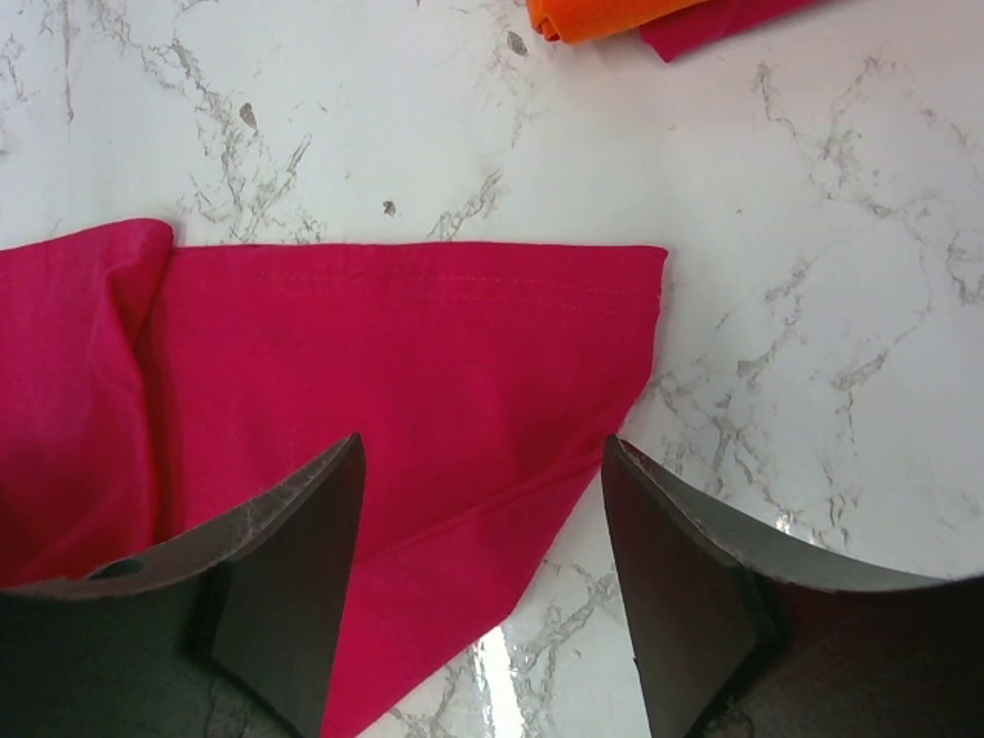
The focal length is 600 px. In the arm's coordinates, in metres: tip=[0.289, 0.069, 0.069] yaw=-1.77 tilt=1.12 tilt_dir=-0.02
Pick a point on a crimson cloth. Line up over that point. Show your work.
Crimson cloth: pixel (176, 377)
Spot straight below the gripper: (538, 466)
Gap right in the image ≈ -0.157 m
Gap up in the image ≈ 0.041 m
Image right, in the arm's axes = (cos(yaw), sin(yaw)) = (cos(-1.77), sin(-1.77)) = (-0.198, -0.980)
Image up, in the arm's axes = (-sin(yaw), cos(yaw)) = (0.980, -0.198)
Move = gap right · image right + gap up · image up = -0.157 · (-0.198, -0.980) + 0.041 · (0.980, -0.198) = (0.071, 0.146) m
Goal = tip + move = (0.289, 0.069) + (0.071, 0.146) = (0.360, 0.215) m
Distance to move = √(0.071² + 0.146²) = 0.162 m
Lined up already (within 0.02 m)? 0.162 ≥ 0.02, so no
